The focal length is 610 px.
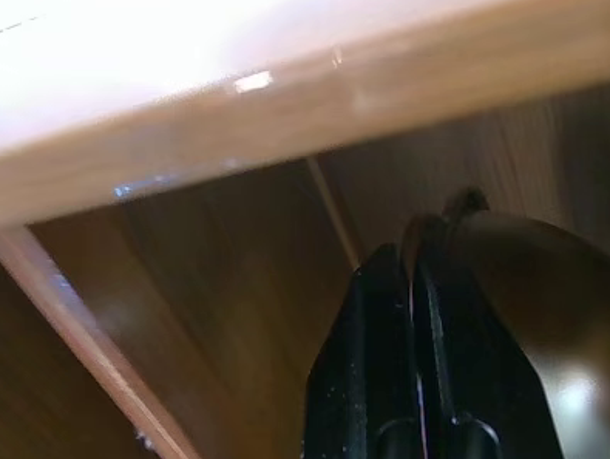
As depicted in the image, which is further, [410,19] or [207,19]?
[207,19]

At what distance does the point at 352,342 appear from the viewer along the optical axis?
0.08 meters

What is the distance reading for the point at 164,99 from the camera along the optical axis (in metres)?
0.08

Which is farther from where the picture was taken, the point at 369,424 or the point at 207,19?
the point at 207,19

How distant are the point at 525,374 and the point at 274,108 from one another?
0.05 metres

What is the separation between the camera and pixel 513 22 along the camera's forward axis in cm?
6.8

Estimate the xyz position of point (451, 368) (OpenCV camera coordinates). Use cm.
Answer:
(1.8, 1.7, 7.4)

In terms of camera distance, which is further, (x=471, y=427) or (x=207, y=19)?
(x=207, y=19)

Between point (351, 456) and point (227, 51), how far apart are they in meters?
0.06

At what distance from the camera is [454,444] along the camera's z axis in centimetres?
6.9

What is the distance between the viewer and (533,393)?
0.07 m

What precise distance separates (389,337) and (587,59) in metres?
0.04

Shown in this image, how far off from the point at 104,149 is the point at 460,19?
5.0 centimetres

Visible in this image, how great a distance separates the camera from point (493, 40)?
70 mm

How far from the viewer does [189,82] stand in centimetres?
8.2

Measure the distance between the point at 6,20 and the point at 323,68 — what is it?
0.15 meters

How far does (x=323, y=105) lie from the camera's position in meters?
0.08

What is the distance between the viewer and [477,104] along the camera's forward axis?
0.239 feet

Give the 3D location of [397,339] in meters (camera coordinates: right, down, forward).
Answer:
(0.012, 0.015, 0.080)

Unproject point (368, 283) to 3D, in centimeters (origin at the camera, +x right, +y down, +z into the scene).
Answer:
(1.0, 0.8, 9.1)
